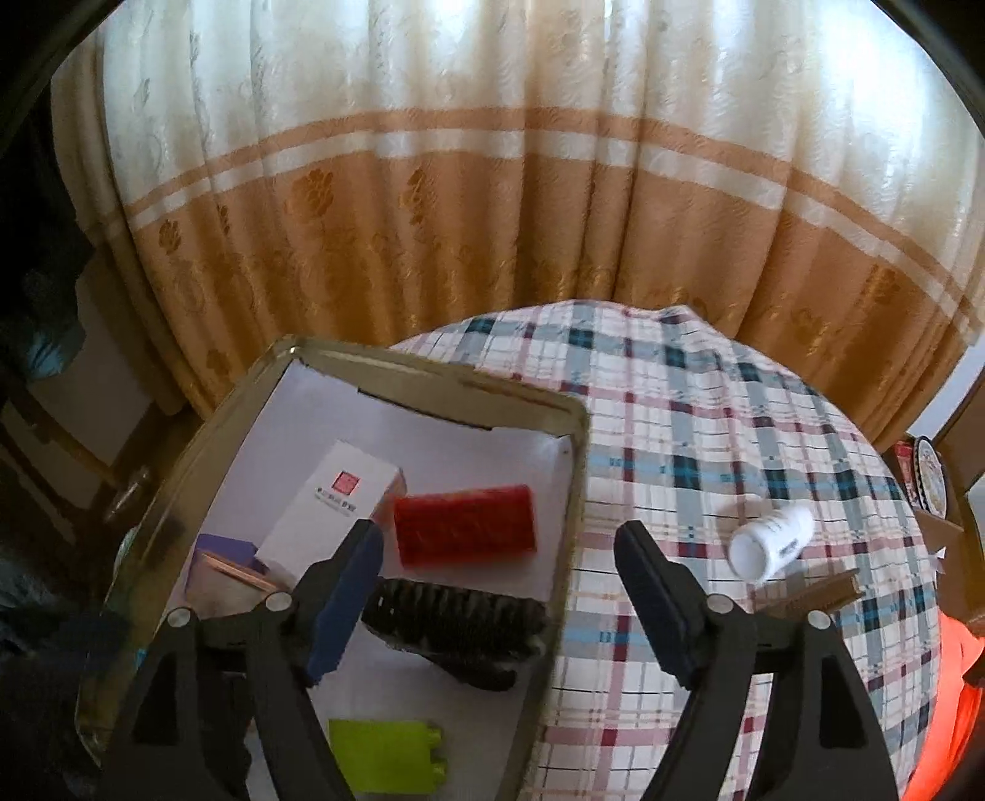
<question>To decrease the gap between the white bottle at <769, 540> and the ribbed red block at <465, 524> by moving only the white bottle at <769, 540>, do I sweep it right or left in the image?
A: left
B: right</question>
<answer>A: left</answer>
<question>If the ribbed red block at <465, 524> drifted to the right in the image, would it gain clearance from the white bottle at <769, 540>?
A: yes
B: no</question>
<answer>B: no</answer>
